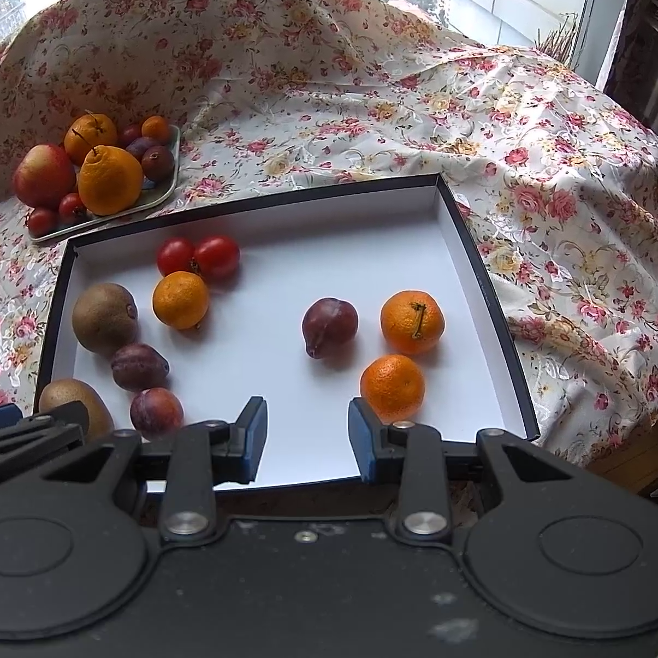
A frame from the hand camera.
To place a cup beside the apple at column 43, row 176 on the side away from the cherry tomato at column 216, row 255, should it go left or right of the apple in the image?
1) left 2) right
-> 1
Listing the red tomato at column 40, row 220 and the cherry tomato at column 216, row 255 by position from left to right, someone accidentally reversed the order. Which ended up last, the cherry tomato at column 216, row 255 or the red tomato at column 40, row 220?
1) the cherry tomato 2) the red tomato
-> 2
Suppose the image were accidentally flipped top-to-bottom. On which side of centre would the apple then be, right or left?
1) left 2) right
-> 1
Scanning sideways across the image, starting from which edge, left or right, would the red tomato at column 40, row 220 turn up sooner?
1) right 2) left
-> 2
